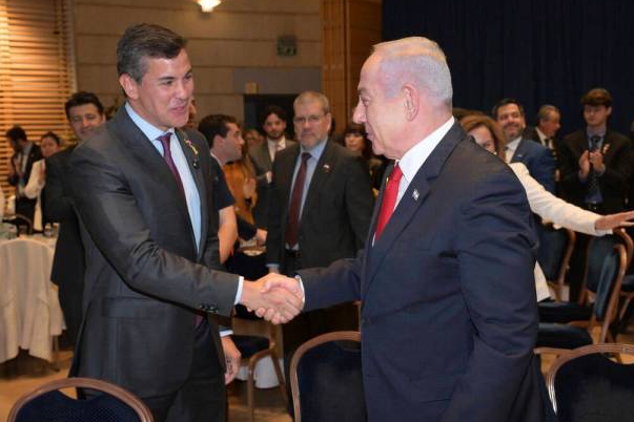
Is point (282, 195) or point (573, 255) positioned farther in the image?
point (573, 255)

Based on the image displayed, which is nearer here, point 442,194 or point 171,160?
point 442,194

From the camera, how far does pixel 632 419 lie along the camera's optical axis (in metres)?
2.33

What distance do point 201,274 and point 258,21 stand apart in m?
10.7

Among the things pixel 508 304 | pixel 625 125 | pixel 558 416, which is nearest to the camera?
pixel 508 304

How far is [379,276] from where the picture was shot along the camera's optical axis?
6.43ft

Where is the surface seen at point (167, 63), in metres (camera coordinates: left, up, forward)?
(0.45, 0.44, 2.43)

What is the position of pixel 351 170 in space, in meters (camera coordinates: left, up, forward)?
(-0.19, 0.22, 4.46)

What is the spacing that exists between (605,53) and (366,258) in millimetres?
10429

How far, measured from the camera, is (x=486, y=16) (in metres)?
12.3

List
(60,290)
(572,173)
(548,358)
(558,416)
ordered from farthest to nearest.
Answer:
(572,173), (548,358), (60,290), (558,416)

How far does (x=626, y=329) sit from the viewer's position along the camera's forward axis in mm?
6920

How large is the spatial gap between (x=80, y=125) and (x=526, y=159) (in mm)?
3483

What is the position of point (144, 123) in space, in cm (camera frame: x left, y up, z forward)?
(53, 27, 248)

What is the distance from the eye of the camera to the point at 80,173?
2.41m

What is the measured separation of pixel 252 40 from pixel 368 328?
435 inches

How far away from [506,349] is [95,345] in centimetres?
124

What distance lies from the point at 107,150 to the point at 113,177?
99mm

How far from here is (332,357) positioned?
8.64 feet

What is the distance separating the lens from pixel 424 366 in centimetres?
193

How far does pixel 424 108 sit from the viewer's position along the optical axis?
1936 millimetres

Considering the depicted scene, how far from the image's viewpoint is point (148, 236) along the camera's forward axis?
2.36 meters

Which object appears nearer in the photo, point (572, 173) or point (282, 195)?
point (282, 195)
